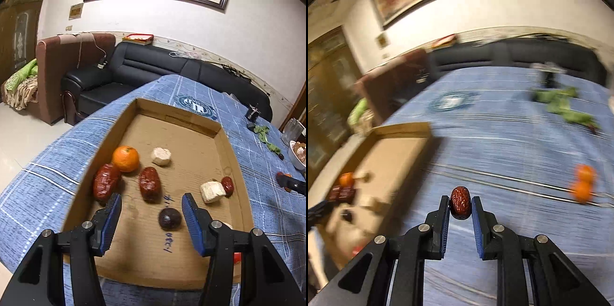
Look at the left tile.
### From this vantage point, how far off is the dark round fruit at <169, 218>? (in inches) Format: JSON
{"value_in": 5.5}

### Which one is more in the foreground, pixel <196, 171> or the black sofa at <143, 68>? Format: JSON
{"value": "pixel <196, 171>"}

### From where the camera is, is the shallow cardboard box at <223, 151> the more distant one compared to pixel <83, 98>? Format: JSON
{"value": false}

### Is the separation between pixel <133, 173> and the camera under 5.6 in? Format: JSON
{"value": false}

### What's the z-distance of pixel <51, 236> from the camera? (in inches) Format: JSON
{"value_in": 2.3}

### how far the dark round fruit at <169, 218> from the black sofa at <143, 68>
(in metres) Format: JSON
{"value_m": 1.476}

